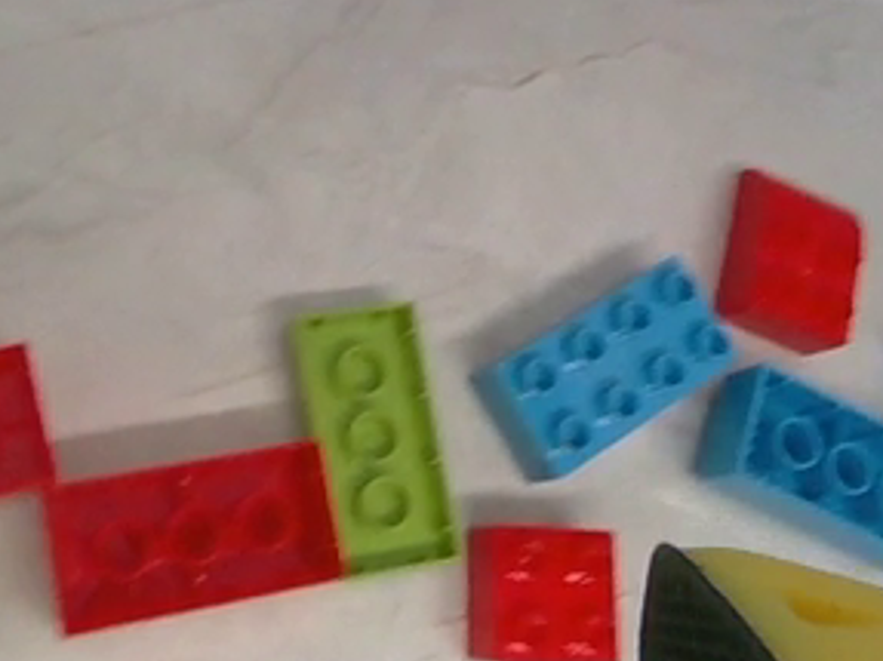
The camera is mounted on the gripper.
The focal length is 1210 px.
> Turned upside down by a half turn, would the image show the blue brick at column 638, row 352 in its right half?
no
> From the camera's perspective, is 'to the right of the long lime brick at column 358, row 361' a wrong description of where the blue brick at column 638, row 352 is?
no
